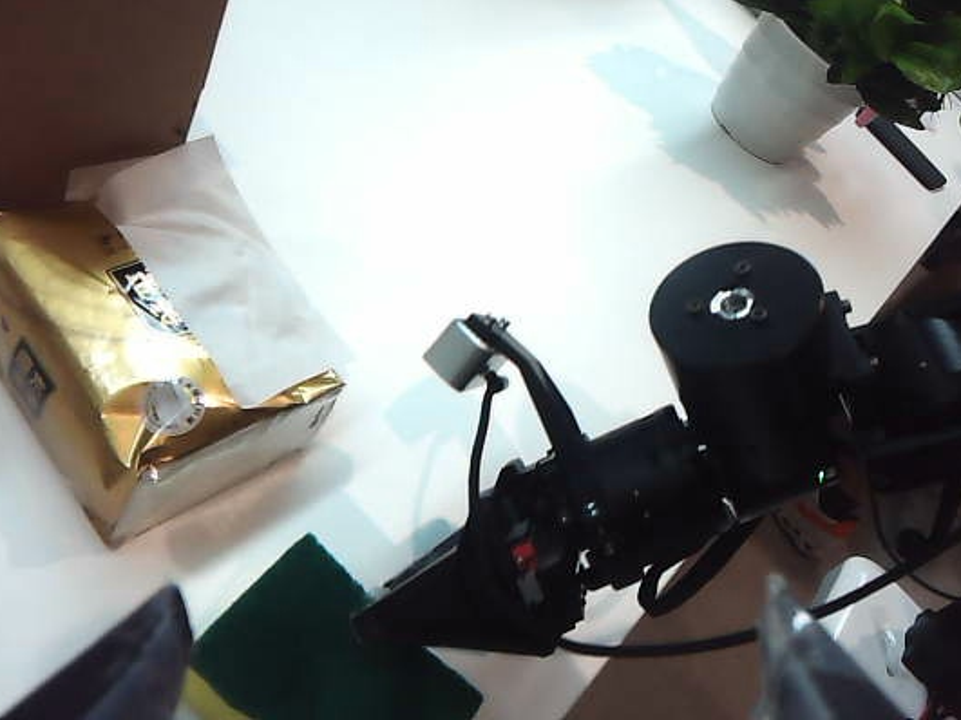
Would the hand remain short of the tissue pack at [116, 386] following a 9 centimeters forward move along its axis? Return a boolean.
True
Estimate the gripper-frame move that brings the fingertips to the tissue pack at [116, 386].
15.9 centimeters left / 10.6 centimeters down / 19.1 centimeters forward
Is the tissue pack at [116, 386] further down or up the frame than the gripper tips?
Up
